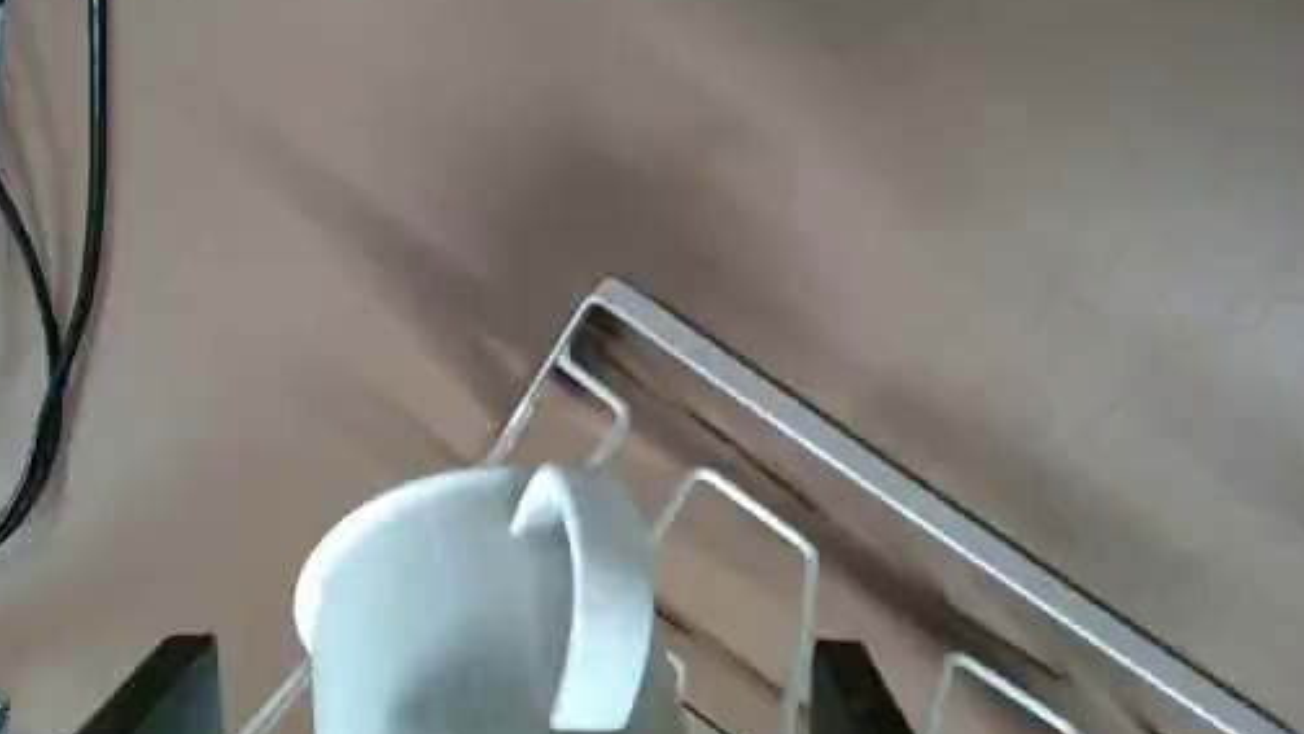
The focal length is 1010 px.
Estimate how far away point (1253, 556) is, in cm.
24.2
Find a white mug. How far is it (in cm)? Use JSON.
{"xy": [506, 719], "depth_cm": 14.9}
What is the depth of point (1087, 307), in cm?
23.4
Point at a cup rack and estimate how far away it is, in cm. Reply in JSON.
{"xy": [963, 532], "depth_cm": 26.7}
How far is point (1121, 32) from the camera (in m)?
0.208
